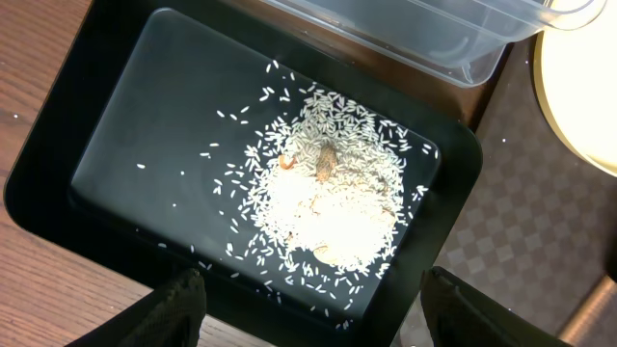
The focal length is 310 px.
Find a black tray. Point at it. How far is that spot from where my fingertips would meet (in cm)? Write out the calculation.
Where the fingertips would meet: pixel (307, 285), depth: about 9.5 cm
Black tray: pixel (106, 241), depth: about 22.8 cm
Forward = object depth - fingertip depth = 22.8 - 9.5 = 13.3 cm
Right of the fingertips: about -14.9 cm
Down from the fingertips: about 1.6 cm
Distance = sqrt(forward^2 + right^2 + down^2) = sqrt(13.3^2 + (-14.9)^2 + 1.6^2) = 20.0 cm
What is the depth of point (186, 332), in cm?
8.5
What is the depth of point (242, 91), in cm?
23.6
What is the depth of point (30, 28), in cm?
23.3
